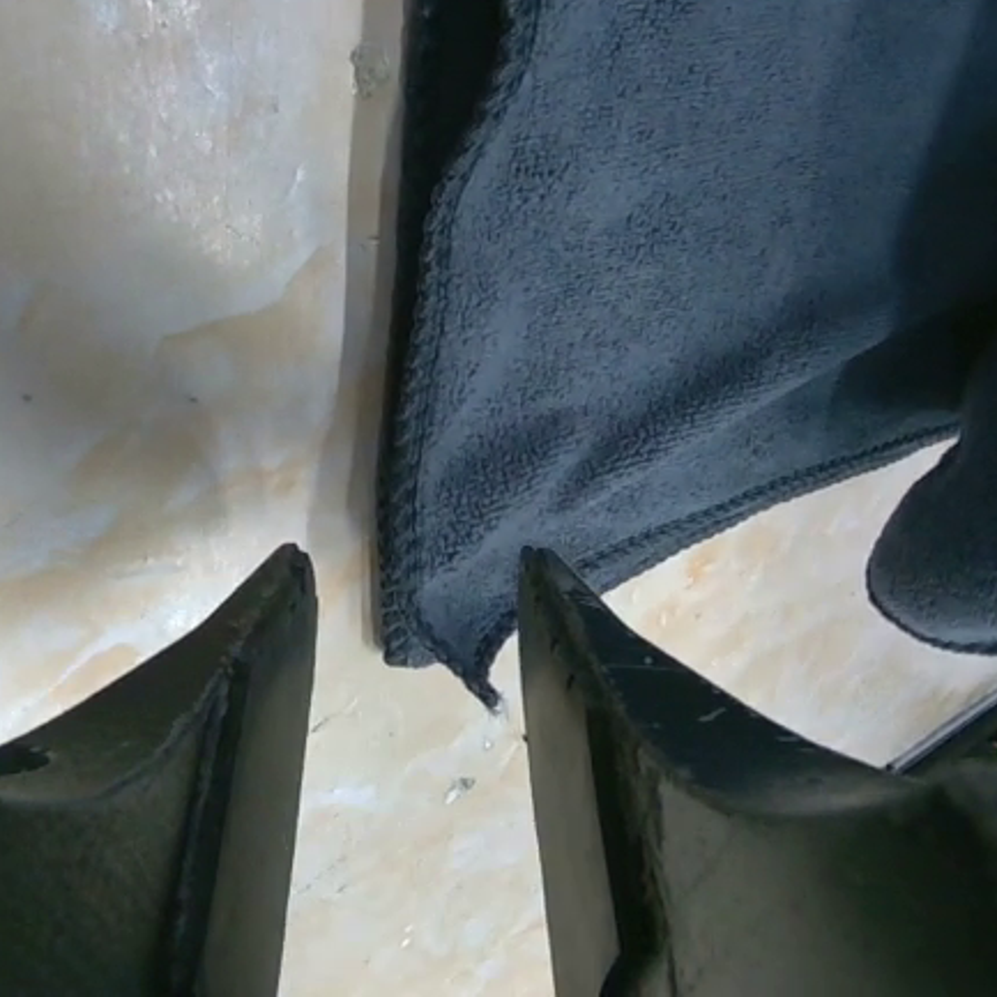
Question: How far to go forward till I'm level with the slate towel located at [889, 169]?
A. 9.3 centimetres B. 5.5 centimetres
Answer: A.

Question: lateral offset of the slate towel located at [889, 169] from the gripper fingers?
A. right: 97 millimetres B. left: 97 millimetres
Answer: A.

